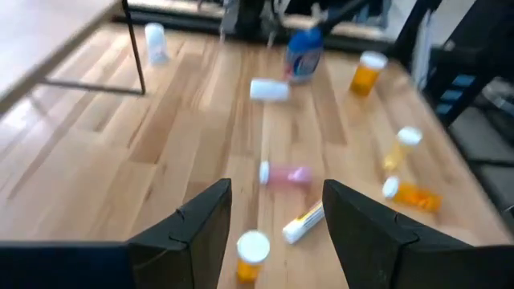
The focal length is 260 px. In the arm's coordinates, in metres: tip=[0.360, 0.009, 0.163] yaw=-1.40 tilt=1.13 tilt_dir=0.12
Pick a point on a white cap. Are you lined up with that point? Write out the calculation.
White cap: pixel (252, 256)
Where the gripper would land if lowered straight down: below the image
Gap right in the image ≈ -0.003 m
Gap up in the image ≈ 0.020 m
Image right, in the arm's axes = (cos(yaw), sin(yaw)) = (cos(-1.40), sin(-1.40)) = (0.170, -0.985)
Image up, in the arm's axes = (-sin(yaw), cos(yaw)) = (0.985, 0.170)
Move = gap right × image right + gap up × image up = -0.003 × (0.170, -0.985) + 0.020 × (0.985, 0.170) = (0.019, 0.006) m
New position = tip + move = (0.360, 0.009) + (0.019, 0.006) = (0.379, 0.015) m
Distance to move = √(0.019² + 0.006²) = 0.01992 m
Lined up (within 0.02 m)? 0.01992 < 0.02, so yes
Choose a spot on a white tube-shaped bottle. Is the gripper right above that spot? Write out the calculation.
White tube-shaped bottle: pixel (303, 223)
Where the gripper would land if lowered straight down: below the image
Gap right in the image ≈ 0.055 m
Gap up in the image ≈ 0.075 m
Image right, in the arm's axes = (cos(yaw), sin(yaw)) = (cos(-1.40), sin(-1.40)) = (0.170, -0.985)
Image up, in the arm's axes = (-sin(yaw), cos(yaw)) = (0.985, 0.170)
Move = gap right × image right + gap up × image up = 0.055 × (0.170, -0.985) + 0.075 × (0.985, 0.170) = (0.083, -0.041) m
New position = tip + move = (0.360, 0.009) + (0.083, -0.041) = (0.443, -0.032) m
Distance to move = √(0.083² + (-0.041)²) = 0.093 m
Lined up (within 0.02 m)? 0.093 ≥ 0.02, so no
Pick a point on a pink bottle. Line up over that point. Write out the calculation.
Pink bottle: pixel (286, 174)
Where the gripper would land if lowered straight down: below the image
Gap right in the image ≈ 0.043 m
Gap up in the image ≈ 0.152 m
Image right, in the arm's axes = (cos(yaw), sin(yaw)) = (cos(-1.40), sin(-1.40)) = (0.170, -0.985)
Image up, in the arm's axes = (-sin(yaw), cos(yaw)) = (0.985, 0.170)
Move = gap right × image right + gap up × image up = 0.043 × (0.170, -0.985) + 0.152 × (0.985, 0.170) = (0.157, -0.017) m
New position = tip + move = (0.360, 0.009) + (0.157, -0.017) = (0.517, -0.008) m
Distance to move = √(0.157² + (-0.017)²) = 0.158 m
Already lined up (within 0.02 m)? 0.158 ≥ 0.02, so no
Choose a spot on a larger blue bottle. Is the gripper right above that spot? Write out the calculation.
Larger blue bottle: pixel (305, 59)
Where the gripper would land if lowered straight down: below the image
Gap right in the image ≈ 0.084 m
Gap up in the image ≈ 0.367 m
Image right, in the arm's axes = (cos(yaw), sin(yaw)) = (cos(-1.40), sin(-1.40)) = (0.170, -0.985)
Image up, in the arm's axes = (-sin(yaw), cos(yaw)) = (0.985, 0.170)
Move = gap right × image right + gap up × image up = 0.084 × (0.170, -0.985) + 0.367 × (0.985, 0.170) = (0.376, -0.020) m
New position = tip + move = (0.360, 0.009) + (0.376, -0.020) = (0.736, -0.011) m
Distance to move = √(0.376² + (-0.020)²) = 0.377 m
Lined up (within 0.02 m)? 0.377 ≥ 0.02, so no
